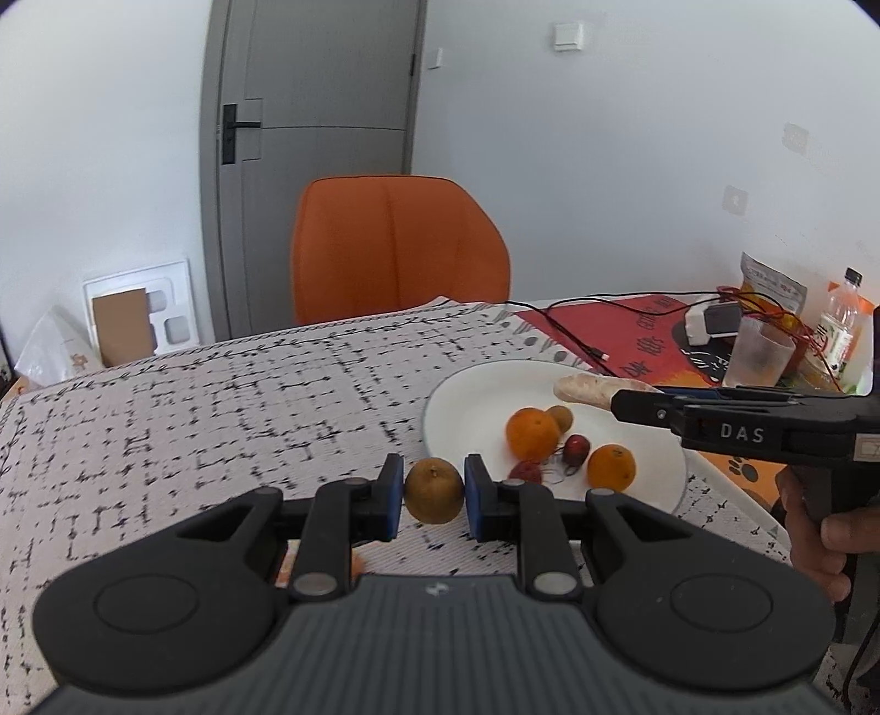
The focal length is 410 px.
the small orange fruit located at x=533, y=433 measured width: 4.0 cm
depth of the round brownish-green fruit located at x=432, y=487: 12.7 cm
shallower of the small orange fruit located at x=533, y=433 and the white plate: the small orange fruit
